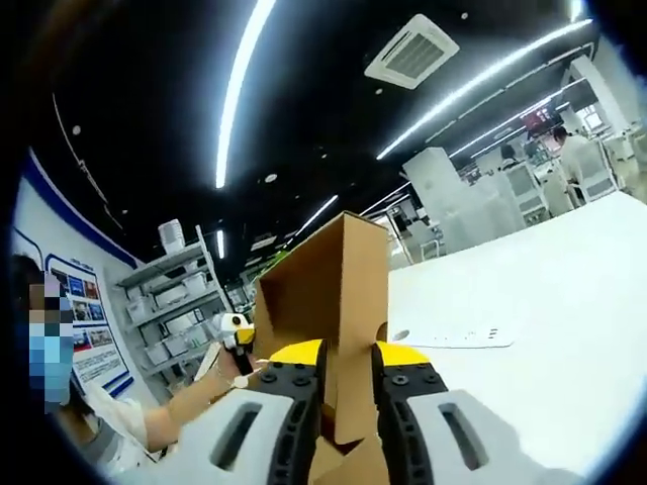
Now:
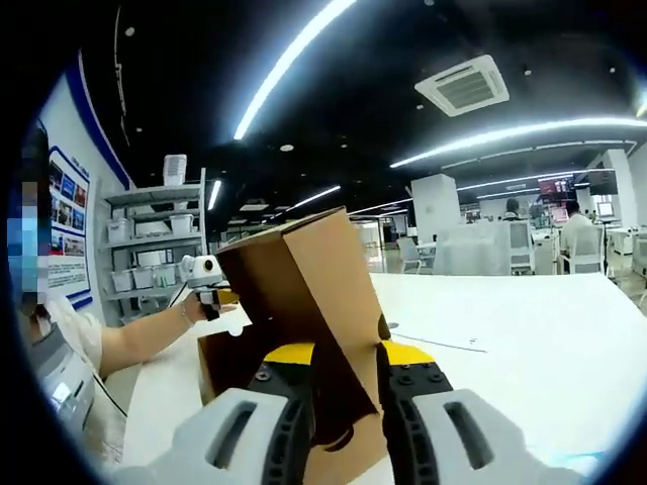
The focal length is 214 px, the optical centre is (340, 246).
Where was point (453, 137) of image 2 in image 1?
[424, 108]
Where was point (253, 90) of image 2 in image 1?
[215, 137]
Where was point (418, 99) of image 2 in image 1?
[373, 84]
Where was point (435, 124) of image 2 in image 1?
[401, 102]
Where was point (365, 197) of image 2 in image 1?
[365, 196]
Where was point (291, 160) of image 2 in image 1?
[281, 187]
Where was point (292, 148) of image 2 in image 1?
[276, 176]
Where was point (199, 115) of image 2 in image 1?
[176, 178]
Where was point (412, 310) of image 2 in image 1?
[426, 307]
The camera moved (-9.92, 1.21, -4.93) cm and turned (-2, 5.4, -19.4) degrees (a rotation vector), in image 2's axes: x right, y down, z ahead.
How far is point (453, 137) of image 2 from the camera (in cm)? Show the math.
Same point in image 1: (424, 108)
Lens distortion: too large to triangulate
Depth ≈ 297.3 cm
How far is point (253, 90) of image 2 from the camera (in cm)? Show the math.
Same point in image 1: (215, 137)
Lens distortion: too large to triangulate
Depth ≈ 174.9 cm
